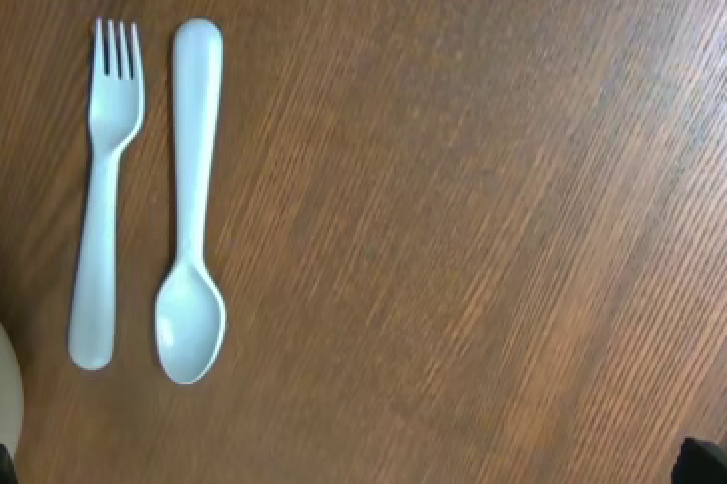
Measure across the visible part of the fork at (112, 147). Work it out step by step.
Actual size ≈ 16.2 cm
Edges: (94, 370), (123, 22)
Size in the image = √((123 - 94)² + (370 - 22)²) = 349 px
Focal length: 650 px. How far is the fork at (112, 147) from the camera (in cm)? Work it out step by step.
Depth = focal length × actual size / size in the image = 650 × 16.2 / 349 = 30.2 cm
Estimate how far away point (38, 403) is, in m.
0.323
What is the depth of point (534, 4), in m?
0.264
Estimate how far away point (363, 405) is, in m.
0.301
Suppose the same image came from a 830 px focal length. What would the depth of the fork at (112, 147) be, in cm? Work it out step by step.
Depth = focal length × actual size / size in the image = 830 × 16.2 / 349 = 38.5 cm
